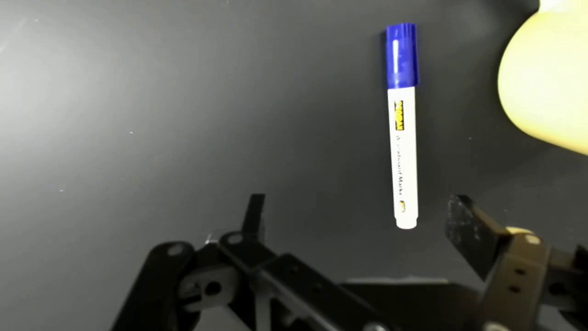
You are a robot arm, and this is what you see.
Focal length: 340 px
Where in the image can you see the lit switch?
No lit switch in view, so I can't say.
Do you have the marker in sight? Write 1 for yes and 0 for no.
1
